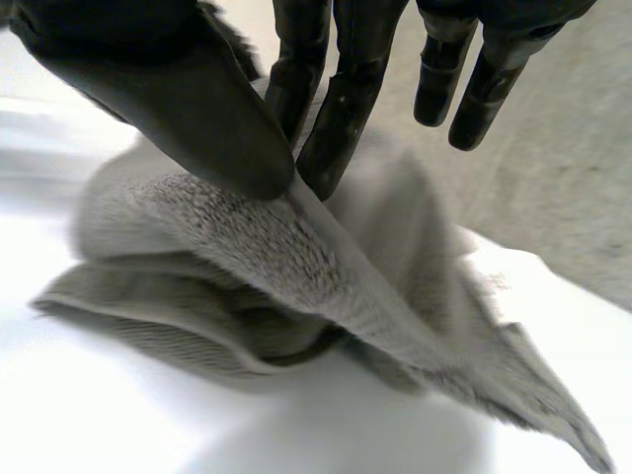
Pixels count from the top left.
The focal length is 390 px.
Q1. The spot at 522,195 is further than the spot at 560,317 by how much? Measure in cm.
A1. 15

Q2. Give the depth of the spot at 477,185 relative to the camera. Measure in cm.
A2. 69

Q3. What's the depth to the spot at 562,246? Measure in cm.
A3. 61

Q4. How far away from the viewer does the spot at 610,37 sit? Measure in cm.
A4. 55

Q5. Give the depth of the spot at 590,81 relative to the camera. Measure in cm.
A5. 57

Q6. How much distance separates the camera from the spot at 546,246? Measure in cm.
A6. 63

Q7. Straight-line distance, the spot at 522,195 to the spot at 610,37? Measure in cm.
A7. 25

